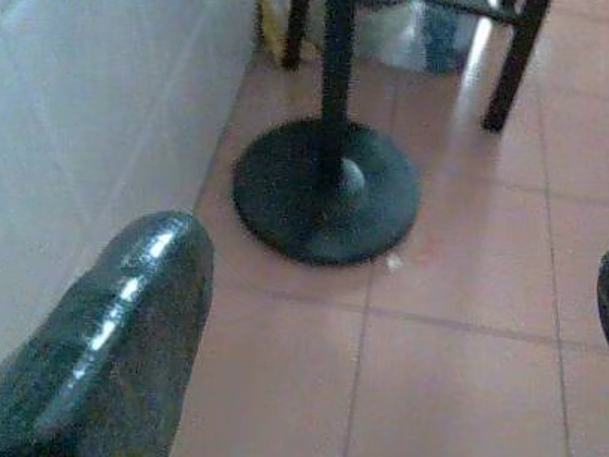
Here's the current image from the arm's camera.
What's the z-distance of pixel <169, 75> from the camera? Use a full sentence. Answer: Measured from the camera, pixel <169, 75> is 66.6 cm away.
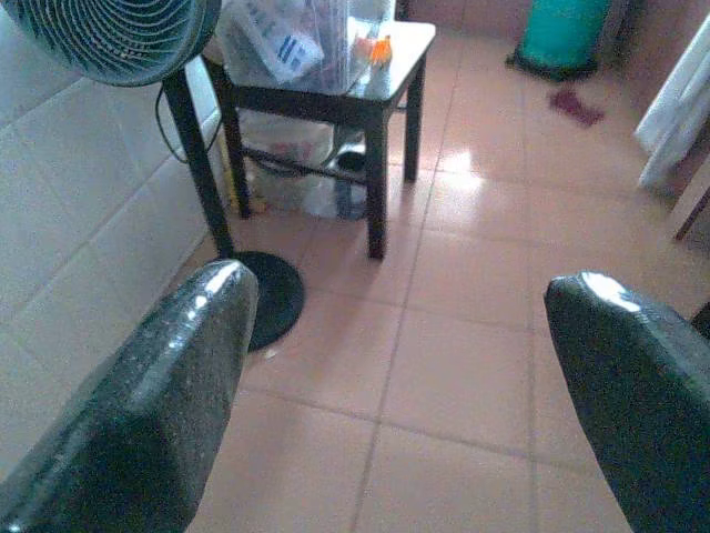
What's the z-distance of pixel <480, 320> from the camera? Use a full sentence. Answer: Measured from the camera, pixel <480, 320> is 95.1 cm away.
